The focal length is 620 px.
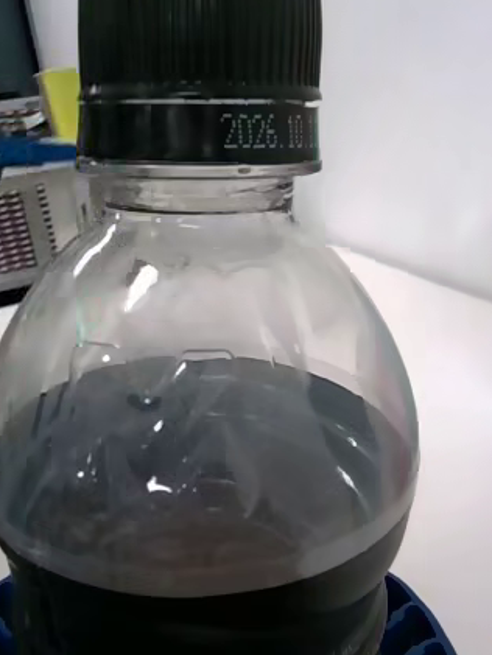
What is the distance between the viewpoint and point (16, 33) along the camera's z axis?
3.148m

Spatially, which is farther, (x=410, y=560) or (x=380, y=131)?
(x=380, y=131)

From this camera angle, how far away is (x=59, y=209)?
196.1cm

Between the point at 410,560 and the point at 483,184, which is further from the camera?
the point at 483,184

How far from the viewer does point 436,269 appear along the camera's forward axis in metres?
0.787

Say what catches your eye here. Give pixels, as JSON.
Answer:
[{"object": "bottle", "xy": [201, 497]}]

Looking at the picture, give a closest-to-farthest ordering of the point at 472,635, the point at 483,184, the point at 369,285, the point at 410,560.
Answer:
the point at 472,635, the point at 410,560, the point at 483,184, the point at 369,285

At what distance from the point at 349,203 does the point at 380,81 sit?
178 mm

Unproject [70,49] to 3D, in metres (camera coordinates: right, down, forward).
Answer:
(-0.688, -1.091, 2.425)

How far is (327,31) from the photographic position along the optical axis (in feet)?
2.919

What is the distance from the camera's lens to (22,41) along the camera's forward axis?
3.166m

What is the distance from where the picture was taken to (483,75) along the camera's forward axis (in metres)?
0.661

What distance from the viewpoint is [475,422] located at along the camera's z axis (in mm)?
479

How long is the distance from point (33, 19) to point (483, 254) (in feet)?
9.929

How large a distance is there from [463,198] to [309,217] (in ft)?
1.182

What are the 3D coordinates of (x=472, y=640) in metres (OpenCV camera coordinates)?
(0.111, 0.154, 0.297)

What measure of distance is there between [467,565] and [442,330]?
1.106 feet

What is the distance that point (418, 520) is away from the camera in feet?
1.250
